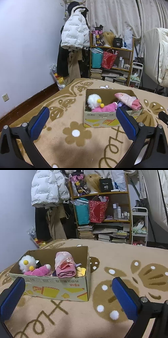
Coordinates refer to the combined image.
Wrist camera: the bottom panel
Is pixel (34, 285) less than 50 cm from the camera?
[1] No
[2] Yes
2
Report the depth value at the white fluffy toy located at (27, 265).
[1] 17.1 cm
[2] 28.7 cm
2
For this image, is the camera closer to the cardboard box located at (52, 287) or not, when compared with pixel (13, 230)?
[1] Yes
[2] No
1
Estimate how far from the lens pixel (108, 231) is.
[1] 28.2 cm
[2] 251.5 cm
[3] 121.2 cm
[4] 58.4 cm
3
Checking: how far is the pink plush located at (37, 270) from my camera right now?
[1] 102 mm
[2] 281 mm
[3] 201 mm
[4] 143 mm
2
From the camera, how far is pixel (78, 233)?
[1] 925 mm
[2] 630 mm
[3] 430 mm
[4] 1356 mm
4
